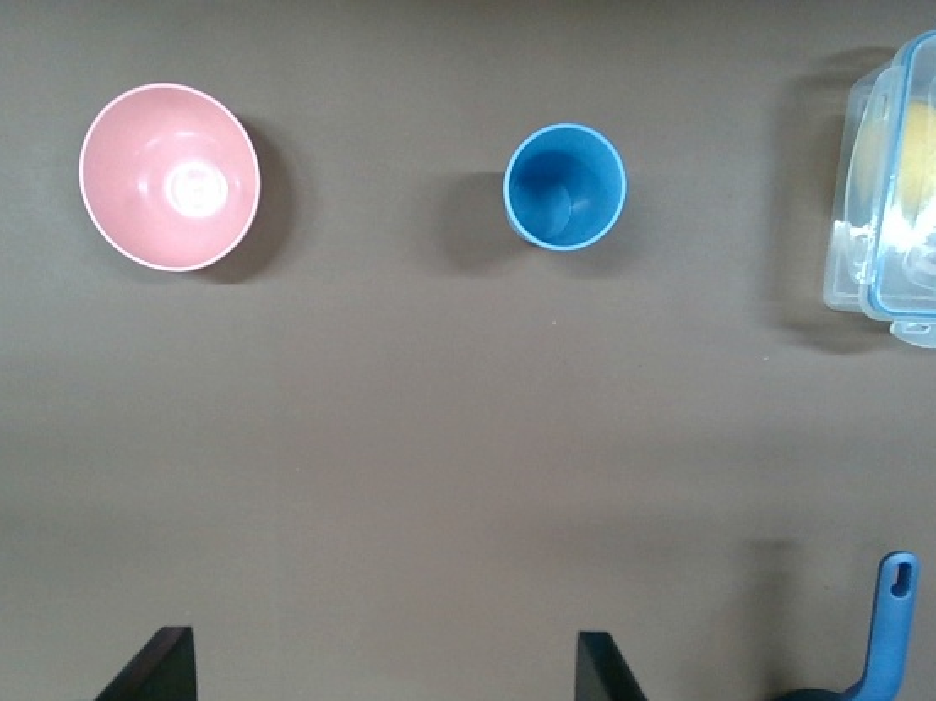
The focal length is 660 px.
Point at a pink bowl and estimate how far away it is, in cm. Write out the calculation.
Position in the image: (169, 178)
Edge pixels: (169, 85), (169, 271)
Size in the image = 271 - 85 = 186 px
Physical size ~ 13.6 cm
Depth = focal length * physical size / size in the image = 660 * 13.6 / 186 = 48.3 cm
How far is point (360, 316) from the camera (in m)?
0.558
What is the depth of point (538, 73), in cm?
52.7
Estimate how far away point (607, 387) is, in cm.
57.0
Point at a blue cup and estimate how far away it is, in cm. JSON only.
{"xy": [563, 186], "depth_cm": 52.4}
